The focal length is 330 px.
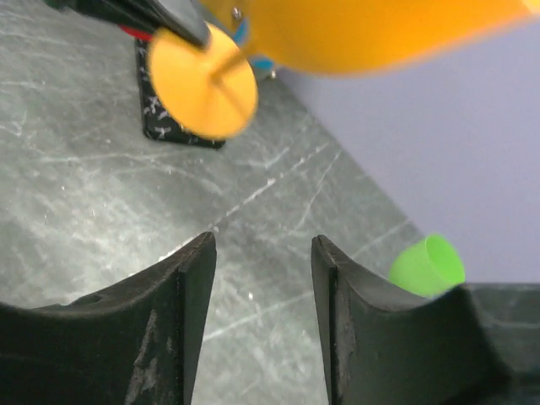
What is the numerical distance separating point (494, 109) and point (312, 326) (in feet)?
1.704

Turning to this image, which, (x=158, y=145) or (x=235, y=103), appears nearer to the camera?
(x=235, y=103)

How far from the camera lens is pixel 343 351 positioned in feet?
0.296

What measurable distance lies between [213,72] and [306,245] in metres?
0.425

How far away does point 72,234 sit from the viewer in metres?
0.395

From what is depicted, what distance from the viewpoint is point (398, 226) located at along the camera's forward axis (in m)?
0.774

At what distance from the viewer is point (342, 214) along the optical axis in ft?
2.250

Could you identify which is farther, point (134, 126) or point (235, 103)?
point (134, 126)

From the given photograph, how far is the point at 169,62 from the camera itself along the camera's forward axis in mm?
195

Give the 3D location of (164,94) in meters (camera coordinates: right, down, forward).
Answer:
(-0.066, -0.062, 0.194)

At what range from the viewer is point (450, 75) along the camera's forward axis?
24.98 inches

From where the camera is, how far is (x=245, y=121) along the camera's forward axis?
224 mm

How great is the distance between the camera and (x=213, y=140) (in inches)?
22.76

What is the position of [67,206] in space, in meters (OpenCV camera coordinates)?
(-0.259, 0.008, 0.409)

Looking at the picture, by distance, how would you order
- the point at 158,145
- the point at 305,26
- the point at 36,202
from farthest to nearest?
the point at 158,145
the point at 36,202
the point at 305,26

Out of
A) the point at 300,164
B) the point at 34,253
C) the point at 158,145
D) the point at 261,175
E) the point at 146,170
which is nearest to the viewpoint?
the point at 34,253

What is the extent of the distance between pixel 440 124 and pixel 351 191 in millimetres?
230

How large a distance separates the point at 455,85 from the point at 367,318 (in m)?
0.701

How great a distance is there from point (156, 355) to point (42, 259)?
14.37 inches

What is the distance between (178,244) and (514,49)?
0.640 m

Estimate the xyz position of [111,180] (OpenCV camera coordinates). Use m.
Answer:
(-0.229, -0.028, 0.458)

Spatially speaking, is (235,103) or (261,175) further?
(261,175)

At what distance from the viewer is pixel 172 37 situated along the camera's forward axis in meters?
0.197
